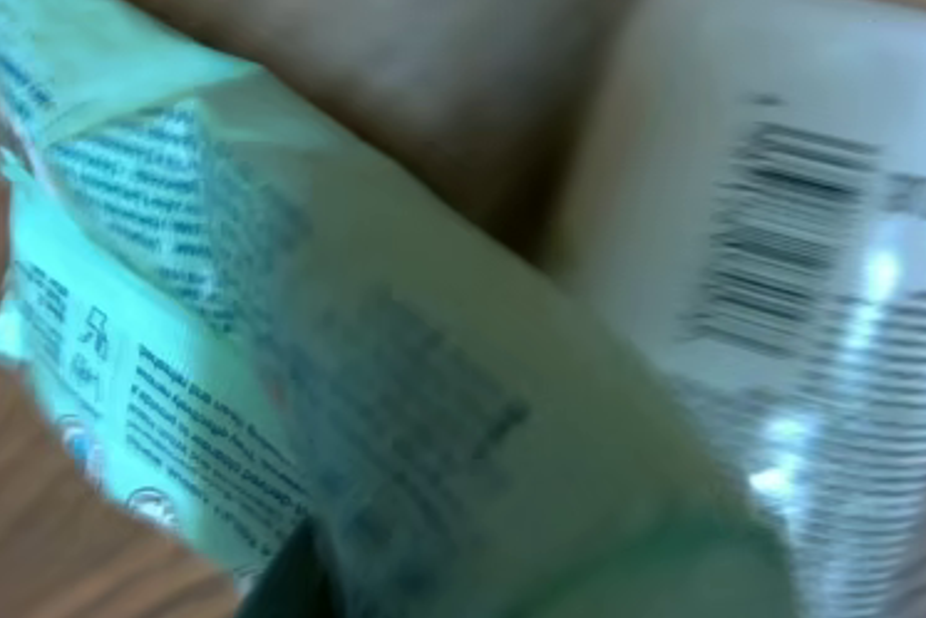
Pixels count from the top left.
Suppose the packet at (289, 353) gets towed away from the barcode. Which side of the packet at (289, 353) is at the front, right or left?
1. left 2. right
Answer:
1
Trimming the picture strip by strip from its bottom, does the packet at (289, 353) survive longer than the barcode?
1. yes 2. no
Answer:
2
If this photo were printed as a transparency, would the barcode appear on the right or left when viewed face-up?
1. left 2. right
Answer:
2
